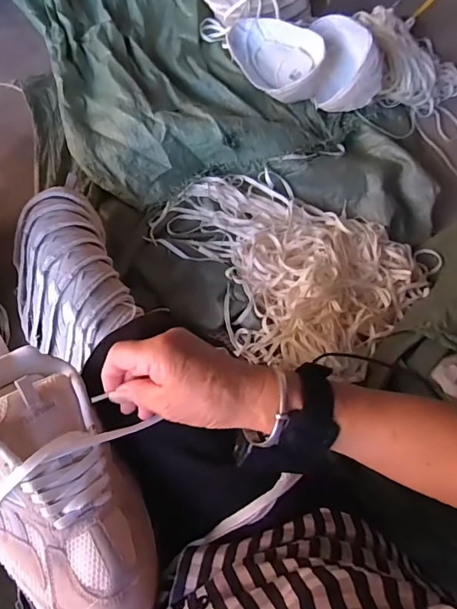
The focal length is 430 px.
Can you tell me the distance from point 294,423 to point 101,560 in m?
0.185

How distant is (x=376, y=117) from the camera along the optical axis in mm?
1046

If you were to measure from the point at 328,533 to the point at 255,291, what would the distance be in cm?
48.8

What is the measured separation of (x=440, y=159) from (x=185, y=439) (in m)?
0.988

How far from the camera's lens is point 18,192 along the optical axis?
33.53 inches

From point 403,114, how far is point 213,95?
461 millimetres

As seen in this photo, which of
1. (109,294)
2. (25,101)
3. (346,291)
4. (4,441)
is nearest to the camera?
(4,441)

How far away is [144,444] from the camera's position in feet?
1.247

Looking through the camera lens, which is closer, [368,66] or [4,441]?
[4,441]

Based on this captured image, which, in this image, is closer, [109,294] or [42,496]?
[42,496]

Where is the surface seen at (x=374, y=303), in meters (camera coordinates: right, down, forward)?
(0.266, -0.002, 0.848)

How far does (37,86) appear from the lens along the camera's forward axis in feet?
3.003

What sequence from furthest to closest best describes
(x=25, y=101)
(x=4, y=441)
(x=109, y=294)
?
(x=25, y=101) → (x=109, y=294) → (x=4, y=441)

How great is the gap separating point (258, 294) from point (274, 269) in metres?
0.055

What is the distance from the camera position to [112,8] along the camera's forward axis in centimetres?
97.3

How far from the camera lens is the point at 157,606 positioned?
34.9cm

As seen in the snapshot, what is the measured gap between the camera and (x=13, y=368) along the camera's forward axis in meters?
0.369

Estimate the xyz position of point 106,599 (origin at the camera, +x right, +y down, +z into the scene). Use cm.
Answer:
(-9.2, 22.1, 31.0)

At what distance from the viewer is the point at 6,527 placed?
32.8 centimetres

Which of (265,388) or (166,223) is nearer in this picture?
(265,388)

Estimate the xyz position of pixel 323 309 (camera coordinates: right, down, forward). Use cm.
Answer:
(16.1, 0.9, 78.4)

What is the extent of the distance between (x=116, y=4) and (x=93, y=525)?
1.120m

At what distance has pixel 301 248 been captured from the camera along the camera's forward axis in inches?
33.54
